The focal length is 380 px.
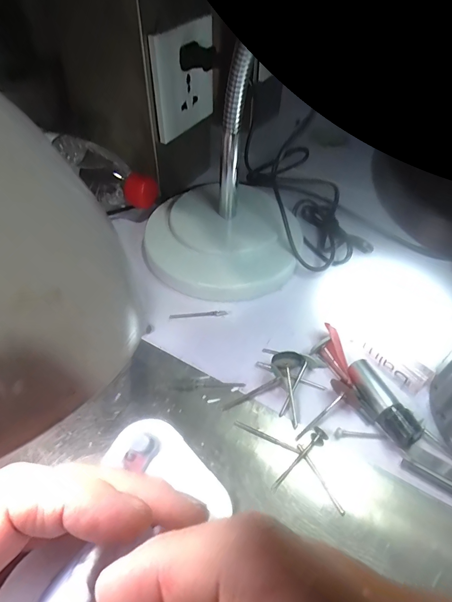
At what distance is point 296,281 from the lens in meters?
0.330

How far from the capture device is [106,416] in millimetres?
245

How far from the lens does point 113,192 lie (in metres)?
0.404

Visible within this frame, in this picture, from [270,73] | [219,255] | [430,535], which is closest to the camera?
[430,535]

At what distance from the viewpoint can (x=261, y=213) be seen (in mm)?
358

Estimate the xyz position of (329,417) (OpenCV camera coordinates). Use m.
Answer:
(0.069, 0.078, 0.251)

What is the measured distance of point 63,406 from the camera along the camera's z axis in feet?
0.253

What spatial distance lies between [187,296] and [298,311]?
0.093 meters

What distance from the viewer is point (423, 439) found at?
0.800 feet

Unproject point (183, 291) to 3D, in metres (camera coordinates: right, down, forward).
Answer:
(-0.035, -0.008, 0.312)

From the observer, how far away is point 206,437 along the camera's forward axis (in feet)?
0.781

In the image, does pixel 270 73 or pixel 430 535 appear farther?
pixel 270 73

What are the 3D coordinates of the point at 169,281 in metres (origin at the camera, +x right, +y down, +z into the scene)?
(-0.047, -0.017, 0.318)

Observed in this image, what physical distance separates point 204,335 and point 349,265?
15.3 centimetres

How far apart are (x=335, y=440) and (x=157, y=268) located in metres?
0.193

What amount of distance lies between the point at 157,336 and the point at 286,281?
12.0 cm

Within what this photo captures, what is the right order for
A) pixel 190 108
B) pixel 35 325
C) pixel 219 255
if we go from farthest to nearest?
pixel 190 108 → pixel 219 255 → pixel 35 325

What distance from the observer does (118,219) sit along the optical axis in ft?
1.261

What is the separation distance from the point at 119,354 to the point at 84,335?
0.036 ft

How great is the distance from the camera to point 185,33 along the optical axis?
1.070ft

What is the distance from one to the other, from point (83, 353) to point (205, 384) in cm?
18.8

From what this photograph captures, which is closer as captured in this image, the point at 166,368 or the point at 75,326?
the point at 75,326

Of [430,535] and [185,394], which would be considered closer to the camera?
[430,535]
